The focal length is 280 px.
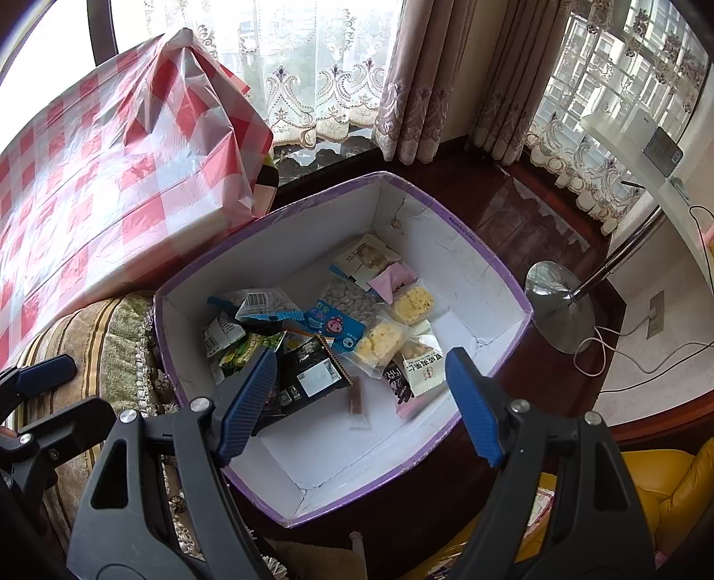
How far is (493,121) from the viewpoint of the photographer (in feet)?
3.83

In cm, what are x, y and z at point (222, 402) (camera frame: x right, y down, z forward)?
(-4.5, 4.0, 7.4)

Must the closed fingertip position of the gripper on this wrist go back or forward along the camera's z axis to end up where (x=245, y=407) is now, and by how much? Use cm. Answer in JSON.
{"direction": "back", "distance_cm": 5.0}

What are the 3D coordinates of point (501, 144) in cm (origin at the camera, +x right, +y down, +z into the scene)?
(75.9, -72.0, 123.2)

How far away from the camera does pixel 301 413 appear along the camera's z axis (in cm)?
27.1

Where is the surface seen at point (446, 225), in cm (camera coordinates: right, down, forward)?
(9.7, -5.9, 30.1)

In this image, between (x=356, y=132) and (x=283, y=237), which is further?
(x=356, y=132)

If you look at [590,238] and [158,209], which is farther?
[590,238]

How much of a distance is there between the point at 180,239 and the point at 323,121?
968 millimetres

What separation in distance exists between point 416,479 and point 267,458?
63.3cm

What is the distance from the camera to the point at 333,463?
24.7 cm

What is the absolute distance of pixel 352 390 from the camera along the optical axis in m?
0.29

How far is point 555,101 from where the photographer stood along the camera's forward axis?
942 millimetres

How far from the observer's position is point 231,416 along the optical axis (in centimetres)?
6.9

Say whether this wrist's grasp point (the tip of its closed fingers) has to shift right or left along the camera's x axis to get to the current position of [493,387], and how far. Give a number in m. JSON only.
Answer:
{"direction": "right", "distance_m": 0.044}

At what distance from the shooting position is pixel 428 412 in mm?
277

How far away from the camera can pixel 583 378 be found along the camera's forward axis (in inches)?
31.16

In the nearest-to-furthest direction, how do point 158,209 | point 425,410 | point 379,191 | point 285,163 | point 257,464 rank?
point 257,464 → point 158,209 → point 425,410 → point 379,191 → point 285,163

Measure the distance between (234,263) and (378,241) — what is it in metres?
0.21

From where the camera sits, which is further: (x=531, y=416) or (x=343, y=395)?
(x=343, y=395)

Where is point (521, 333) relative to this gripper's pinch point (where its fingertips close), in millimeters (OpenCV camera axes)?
(146, 15, 90)

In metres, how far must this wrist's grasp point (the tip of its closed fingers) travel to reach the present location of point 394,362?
0.18

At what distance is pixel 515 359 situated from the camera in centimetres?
83.8

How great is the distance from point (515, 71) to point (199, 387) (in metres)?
1.56

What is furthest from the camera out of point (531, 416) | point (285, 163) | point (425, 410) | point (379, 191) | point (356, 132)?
point (356, 132)

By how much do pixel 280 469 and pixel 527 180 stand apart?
5.889 feet

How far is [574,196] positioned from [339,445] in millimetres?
1683
